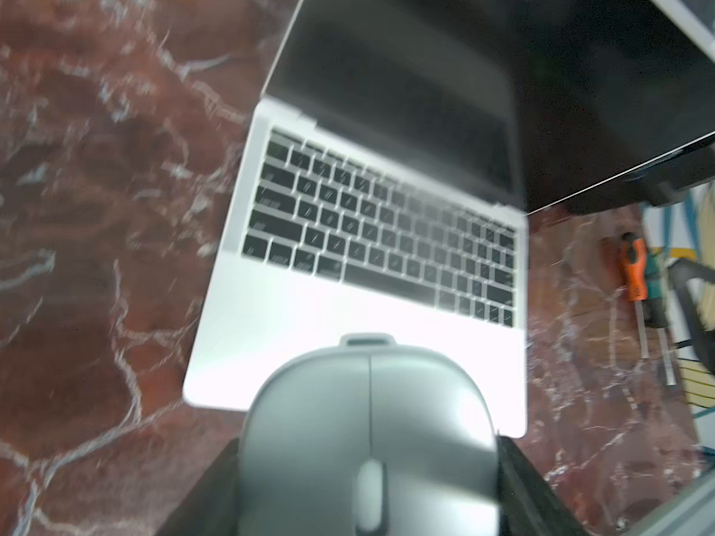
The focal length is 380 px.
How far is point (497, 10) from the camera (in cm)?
22.1
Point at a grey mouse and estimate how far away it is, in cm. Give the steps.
Position in the image: (366, 444)
Endpoints: (239, 457), (497, 457)
Apparent size = 497 - 239 = 258 px
True size ≈ 5.2 cm
Depth = focal length × true size / apparent size = 380 × 5.2 / 258 = 7.7 cm
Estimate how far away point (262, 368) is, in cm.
26.3
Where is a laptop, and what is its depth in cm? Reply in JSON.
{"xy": [374, 237], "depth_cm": 33.0}
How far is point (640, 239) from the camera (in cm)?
51.0
